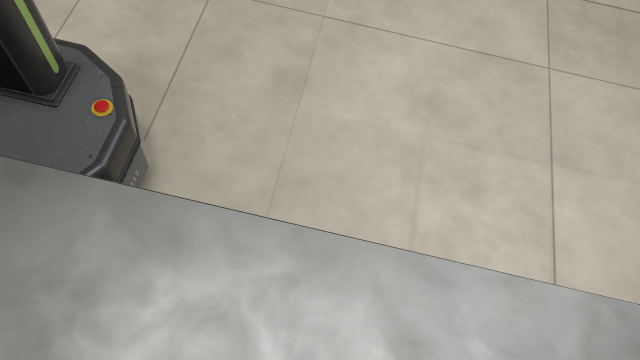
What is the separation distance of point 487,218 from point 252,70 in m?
0.850

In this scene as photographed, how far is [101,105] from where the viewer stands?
1.150 meters

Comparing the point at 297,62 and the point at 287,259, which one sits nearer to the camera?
the point at 287,259

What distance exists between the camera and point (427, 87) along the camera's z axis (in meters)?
1.632

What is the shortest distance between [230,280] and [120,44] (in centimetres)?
140.3

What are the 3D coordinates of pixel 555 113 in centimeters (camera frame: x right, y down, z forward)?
(77.4, -21.9, 163.6)

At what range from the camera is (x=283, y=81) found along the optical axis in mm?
1581

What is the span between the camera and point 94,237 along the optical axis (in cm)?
41.0

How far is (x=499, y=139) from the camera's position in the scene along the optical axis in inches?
61.50

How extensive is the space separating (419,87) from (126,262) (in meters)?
1.368

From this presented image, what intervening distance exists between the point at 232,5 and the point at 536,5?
1.132 meters

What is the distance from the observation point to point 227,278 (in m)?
0.405

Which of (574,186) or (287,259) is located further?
(574,186)

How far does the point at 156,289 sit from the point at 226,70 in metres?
1.272

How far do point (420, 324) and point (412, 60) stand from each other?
4.588 feet

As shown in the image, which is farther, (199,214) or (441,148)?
(441,148)

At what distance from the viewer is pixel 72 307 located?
38.2cm

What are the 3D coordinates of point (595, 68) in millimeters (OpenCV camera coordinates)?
(971, -393, 1753)

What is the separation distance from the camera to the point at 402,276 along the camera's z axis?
0.421 meters

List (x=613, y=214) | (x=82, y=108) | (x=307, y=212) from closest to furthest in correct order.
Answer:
(x=82, y=108) < (x=307, y=212) < (x=613, y=214)

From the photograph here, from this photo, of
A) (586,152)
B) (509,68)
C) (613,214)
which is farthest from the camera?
(509,68)

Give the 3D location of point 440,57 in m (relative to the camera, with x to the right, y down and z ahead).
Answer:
(0.412, -0.419, 1.701)

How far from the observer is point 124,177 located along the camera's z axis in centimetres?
119.5
